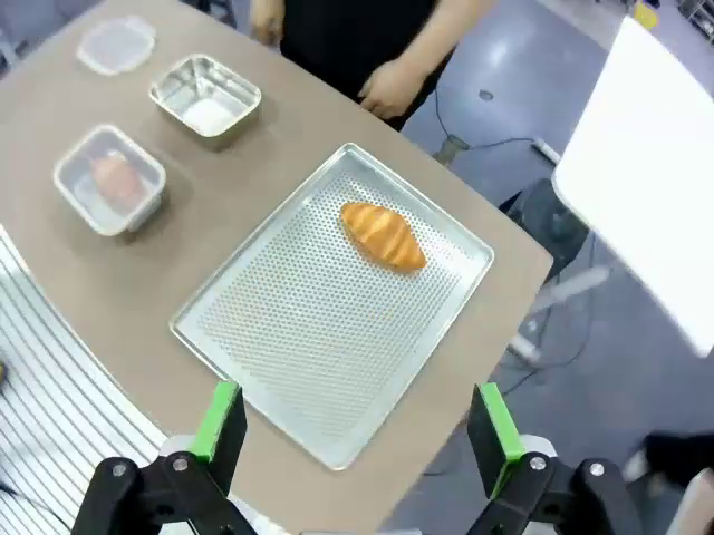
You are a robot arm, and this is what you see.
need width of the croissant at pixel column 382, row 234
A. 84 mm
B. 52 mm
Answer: A. 84 mm
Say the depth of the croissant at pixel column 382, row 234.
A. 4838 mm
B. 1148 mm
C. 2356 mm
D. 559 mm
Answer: D. 559 mm
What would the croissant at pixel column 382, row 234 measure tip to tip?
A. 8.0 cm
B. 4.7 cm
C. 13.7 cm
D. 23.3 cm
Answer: C. 13.7 cm
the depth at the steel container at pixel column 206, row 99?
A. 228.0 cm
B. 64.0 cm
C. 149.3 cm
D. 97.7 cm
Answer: B. 64.0 cm
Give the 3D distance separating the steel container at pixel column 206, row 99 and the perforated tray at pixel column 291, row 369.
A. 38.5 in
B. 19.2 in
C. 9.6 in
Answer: B. 19.2 in
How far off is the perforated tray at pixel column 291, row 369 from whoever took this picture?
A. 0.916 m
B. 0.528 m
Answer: B. 0.528 m
